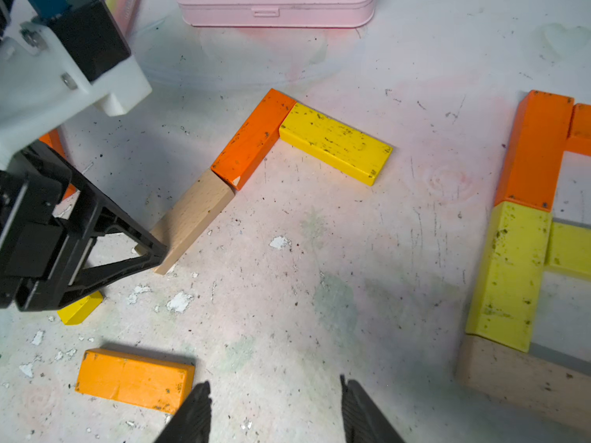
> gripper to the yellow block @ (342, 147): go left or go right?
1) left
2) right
2)
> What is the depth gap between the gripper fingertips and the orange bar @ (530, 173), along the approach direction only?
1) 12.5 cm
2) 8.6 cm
1)
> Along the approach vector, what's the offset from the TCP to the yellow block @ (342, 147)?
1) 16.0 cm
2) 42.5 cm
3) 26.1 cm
1)
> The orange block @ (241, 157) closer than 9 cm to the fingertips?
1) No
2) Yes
1)
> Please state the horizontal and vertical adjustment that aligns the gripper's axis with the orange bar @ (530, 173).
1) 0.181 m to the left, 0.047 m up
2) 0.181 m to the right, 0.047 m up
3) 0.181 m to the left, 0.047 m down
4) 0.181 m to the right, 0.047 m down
2)
